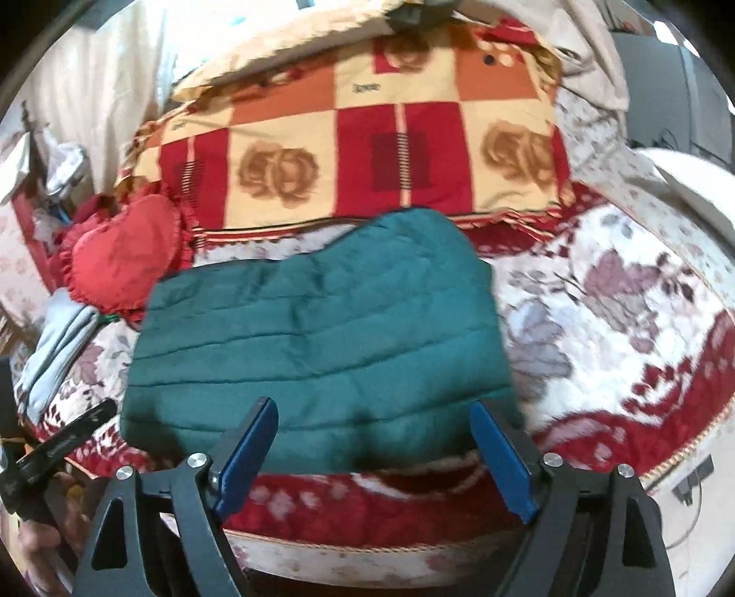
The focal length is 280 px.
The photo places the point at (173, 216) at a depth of 567 mm.
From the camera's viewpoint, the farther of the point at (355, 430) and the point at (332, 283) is the point at (332, 283).
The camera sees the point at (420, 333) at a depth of 203 mm.
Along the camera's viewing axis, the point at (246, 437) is 83 mm out.
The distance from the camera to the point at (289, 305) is 255 mm.
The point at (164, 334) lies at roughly 279 mm from the camera.
